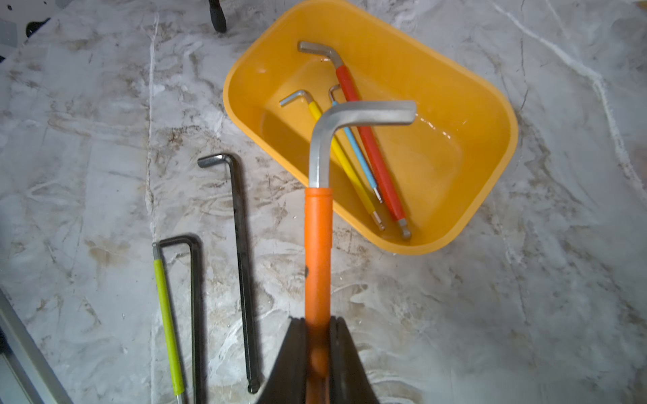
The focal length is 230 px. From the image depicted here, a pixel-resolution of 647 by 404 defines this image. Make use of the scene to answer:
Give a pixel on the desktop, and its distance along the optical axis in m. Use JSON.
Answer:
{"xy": [455, 314], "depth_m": 0.209}

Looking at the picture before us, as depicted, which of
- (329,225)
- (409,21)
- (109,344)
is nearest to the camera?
(329,225)

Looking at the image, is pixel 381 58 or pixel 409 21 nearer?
pixel 381 58

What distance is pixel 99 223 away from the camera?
0.266 m

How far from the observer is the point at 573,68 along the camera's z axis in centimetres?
25.9

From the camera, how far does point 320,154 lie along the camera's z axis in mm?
88

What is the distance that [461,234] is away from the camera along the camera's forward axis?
226 mm

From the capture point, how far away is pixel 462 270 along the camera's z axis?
0.716ft

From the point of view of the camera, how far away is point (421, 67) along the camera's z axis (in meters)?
0.229

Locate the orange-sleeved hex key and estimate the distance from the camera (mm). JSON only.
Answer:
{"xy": [318, 245], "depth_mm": 83}

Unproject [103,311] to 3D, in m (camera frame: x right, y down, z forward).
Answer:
(-0.227, 0.109, 0.240)

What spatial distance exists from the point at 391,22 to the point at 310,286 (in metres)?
0.344

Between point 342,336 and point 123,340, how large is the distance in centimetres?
26.9

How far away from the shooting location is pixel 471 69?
0.271 meters

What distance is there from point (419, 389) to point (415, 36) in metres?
0.363

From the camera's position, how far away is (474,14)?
0.952ft

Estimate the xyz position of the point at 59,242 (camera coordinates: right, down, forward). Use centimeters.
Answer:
(-30.2, 4.6, 26.5)

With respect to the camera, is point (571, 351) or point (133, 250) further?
point (133, 250)

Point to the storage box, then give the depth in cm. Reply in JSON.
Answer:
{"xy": [455, 146], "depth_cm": 24.3}

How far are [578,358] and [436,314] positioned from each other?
116 mm
